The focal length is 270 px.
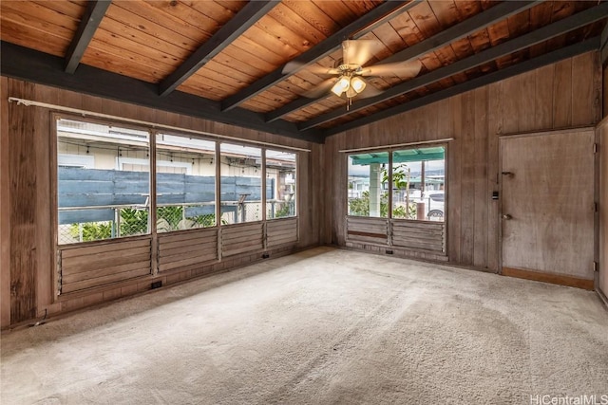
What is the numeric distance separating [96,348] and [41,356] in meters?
0.37

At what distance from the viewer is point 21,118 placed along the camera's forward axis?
264 cm

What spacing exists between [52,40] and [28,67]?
379 millimetres

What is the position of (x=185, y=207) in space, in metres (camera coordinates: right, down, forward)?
(-1.83, 0.07, 4.24)

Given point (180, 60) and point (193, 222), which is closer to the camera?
point (180, 60)

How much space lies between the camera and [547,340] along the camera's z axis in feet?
7.64

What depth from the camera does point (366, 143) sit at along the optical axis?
5711 mm

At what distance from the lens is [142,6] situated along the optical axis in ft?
7.52

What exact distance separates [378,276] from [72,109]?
171 inches

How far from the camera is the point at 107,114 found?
3170 millimetres

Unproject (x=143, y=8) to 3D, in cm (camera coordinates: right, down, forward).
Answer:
(-135, -165, 231)

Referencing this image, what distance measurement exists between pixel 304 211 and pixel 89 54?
428 cm

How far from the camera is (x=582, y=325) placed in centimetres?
259

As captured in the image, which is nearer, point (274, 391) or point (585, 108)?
point (274, 391)

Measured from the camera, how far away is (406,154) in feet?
17.6

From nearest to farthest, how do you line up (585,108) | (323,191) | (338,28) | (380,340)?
(380,340)
(338,28)
(585,108)
(323,191)

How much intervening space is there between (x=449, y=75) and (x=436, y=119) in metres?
1.11

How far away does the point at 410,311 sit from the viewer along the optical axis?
2941mm

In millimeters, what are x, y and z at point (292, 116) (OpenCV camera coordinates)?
(-226, -1648, 5215)

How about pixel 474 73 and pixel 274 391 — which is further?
pixel 474 73

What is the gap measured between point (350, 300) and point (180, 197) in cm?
282

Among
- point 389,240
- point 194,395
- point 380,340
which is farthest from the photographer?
point 389,240

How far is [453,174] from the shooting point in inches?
187
